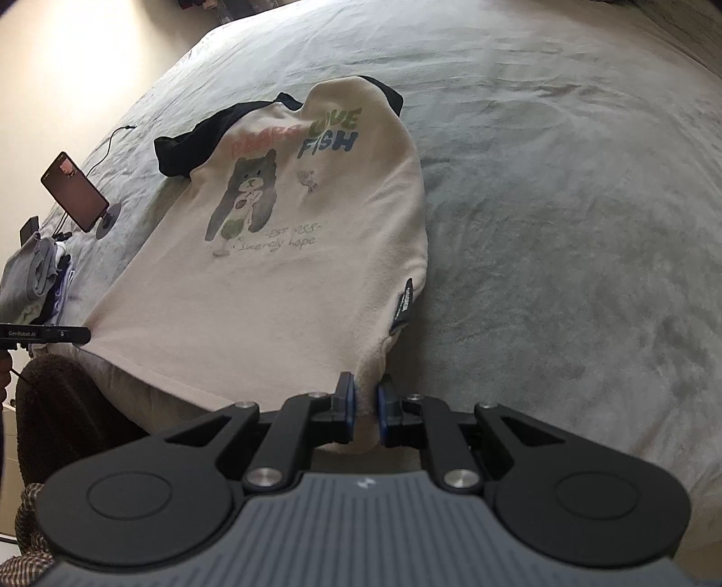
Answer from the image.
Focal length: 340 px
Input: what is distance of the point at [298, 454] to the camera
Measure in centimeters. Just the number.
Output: 6.8
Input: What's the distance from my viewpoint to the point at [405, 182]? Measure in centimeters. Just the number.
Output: 23.4
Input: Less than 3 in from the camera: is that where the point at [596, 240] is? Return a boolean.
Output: False
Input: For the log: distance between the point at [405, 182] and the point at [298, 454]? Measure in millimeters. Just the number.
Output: 210
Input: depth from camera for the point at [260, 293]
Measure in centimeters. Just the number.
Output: 25.3
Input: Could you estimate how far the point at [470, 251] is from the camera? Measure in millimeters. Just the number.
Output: 247
